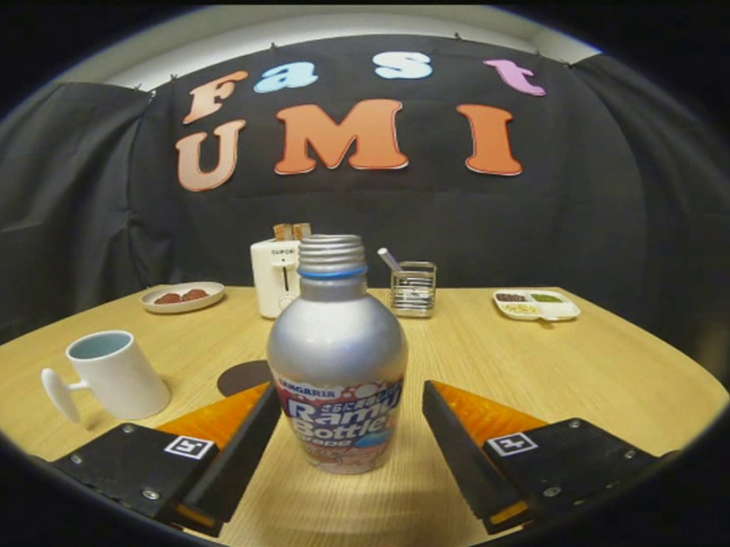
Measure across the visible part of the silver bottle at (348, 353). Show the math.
True span ≈ 6.6 cm
Endpoints: (268, 341), (405, 363)
Span in pixels = √((405 − 268)² + (363 − 341)²) = 139 px
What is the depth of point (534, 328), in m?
0.385
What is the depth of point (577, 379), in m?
0.243
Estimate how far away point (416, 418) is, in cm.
23.6
